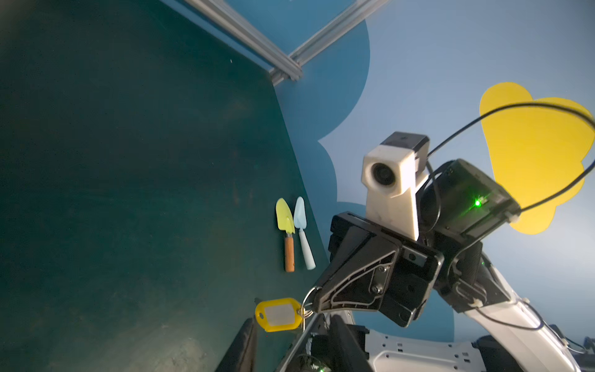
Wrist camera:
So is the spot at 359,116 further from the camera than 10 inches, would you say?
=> yes
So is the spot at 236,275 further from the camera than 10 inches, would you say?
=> yes
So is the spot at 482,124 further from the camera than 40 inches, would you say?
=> no
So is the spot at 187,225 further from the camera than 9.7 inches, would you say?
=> yes
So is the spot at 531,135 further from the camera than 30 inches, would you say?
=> no
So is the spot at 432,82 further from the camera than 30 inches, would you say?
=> no
